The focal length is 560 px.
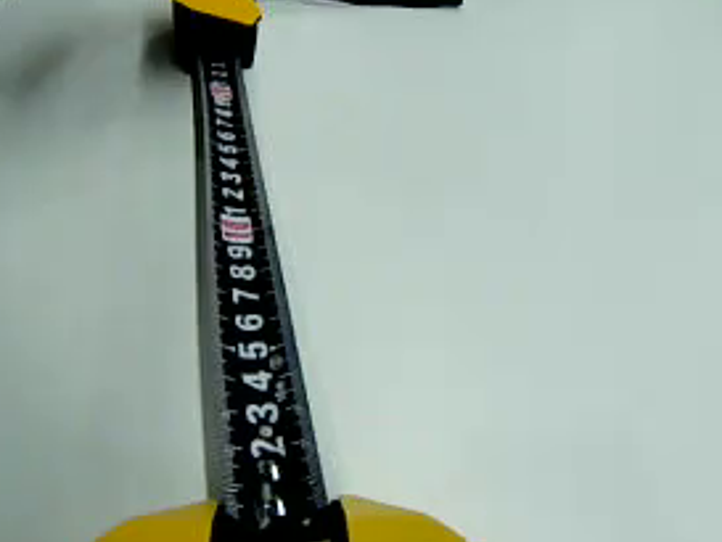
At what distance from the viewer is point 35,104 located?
24.8 cm

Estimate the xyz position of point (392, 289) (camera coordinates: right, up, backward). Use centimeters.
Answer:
(1.0, -0.6, -17.9)

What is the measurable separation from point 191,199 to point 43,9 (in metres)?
0.295

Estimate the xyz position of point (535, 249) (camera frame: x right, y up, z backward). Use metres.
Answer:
(0.064, 0.007, -0.196)

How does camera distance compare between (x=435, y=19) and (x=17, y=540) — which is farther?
(x=435, y=19)

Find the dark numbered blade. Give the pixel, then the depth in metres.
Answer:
(236, 300), 0.159 metres

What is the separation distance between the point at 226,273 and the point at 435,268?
6.9cm

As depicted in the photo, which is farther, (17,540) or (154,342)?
(154,342)

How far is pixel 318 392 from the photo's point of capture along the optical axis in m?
0.151

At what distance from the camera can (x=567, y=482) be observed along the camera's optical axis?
13.6 cm

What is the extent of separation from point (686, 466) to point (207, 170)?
193mm

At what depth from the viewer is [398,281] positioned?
18.1 centimetres

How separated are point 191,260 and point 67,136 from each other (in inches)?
4.32

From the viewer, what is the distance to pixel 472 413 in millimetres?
150

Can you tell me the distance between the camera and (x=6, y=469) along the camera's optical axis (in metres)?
0.121

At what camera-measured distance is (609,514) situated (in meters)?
0.130

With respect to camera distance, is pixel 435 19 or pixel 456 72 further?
pixel 435 19

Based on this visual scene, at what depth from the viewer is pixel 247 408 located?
5.28 inches
